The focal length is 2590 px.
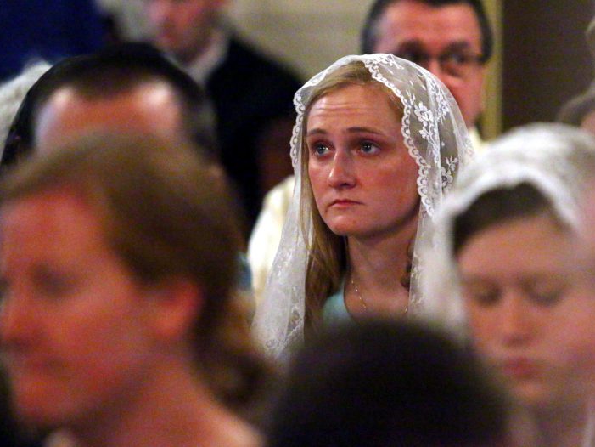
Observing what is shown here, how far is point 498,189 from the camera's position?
14.2 ft

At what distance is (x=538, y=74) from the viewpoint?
11.9 m

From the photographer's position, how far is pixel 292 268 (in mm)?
7195

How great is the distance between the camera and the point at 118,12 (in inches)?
506

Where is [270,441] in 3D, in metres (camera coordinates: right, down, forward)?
(-0.03, 0.28, 3.28)

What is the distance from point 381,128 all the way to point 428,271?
1761mm

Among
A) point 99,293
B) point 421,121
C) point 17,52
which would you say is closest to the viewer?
point 99,293

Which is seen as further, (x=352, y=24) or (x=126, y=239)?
(x=352, y=24)

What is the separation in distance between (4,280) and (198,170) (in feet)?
1.17

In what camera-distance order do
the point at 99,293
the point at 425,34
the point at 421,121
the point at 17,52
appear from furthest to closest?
the point at 17,52 → the point at 425,34 → the point at 421,121 → the point at 99,293

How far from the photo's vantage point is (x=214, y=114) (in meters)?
11.2

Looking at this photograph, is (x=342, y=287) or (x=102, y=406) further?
(x=342, y=287)

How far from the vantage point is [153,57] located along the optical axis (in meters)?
7.34

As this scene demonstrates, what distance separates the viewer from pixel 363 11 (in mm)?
13023

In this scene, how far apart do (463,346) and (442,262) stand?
115 centimetres

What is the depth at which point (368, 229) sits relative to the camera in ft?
22.2

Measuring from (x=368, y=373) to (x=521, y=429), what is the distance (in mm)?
279

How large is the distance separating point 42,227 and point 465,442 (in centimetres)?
99

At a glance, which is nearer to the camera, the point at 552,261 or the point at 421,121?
the point at 552,261

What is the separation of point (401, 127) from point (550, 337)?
280 cm

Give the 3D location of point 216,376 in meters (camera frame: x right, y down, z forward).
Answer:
(-0.13, 0.24, 4.06)

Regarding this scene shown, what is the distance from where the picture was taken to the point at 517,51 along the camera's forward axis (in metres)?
12.2

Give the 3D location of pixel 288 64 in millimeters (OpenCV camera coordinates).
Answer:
(-46, -778, 12641)
